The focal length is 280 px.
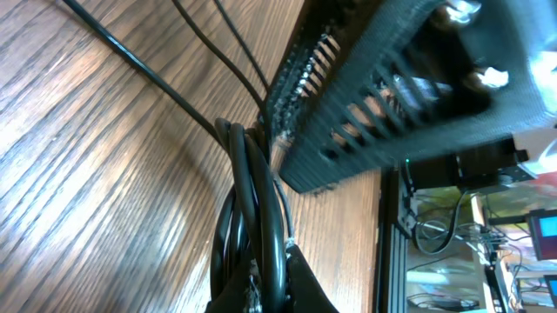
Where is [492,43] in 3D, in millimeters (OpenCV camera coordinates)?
(54, -29, 71)

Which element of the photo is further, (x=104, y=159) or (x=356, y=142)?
(x=104, y=159)

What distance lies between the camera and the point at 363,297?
12.66 inches

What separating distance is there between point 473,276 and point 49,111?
1.531 meters

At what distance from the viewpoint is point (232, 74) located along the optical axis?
0.730ft

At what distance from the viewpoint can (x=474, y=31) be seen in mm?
71

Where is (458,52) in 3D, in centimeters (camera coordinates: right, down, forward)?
(4.8, -2.8, 7.5)

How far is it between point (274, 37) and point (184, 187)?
6.97 inches

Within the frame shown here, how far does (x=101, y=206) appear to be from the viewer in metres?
0.137

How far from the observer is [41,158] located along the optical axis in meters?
0.122

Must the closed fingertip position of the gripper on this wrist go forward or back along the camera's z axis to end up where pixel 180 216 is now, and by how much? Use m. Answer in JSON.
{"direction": "forward", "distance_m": 0.073}

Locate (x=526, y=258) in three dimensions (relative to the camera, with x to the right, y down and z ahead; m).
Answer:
(1.384, 0.568, 1.566)

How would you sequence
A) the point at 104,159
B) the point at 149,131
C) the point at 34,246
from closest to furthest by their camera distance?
the point at 34,246 < the point at 104,159 < the point at 149,131

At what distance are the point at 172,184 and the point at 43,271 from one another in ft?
0.229

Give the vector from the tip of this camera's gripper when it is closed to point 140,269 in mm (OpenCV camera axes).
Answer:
(-71, 25, 51)

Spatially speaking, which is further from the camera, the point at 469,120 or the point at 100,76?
the point at 100,76

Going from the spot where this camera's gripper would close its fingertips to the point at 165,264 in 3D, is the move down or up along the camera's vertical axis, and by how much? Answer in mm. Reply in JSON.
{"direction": "down", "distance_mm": 26}

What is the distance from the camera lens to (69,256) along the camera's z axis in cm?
12.4

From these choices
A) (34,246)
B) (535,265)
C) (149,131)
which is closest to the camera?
(34,246)

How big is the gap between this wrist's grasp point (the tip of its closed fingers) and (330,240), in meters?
0.208

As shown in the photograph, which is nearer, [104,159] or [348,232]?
[104,159]

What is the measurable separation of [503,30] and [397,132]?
35 mm

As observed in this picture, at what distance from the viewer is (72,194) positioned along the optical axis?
5.08 inches

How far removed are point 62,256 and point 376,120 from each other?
141 millimetres

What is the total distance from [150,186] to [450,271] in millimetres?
1498

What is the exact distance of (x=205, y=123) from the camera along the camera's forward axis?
19.3 centimetres

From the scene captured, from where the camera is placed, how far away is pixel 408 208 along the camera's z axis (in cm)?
39.8
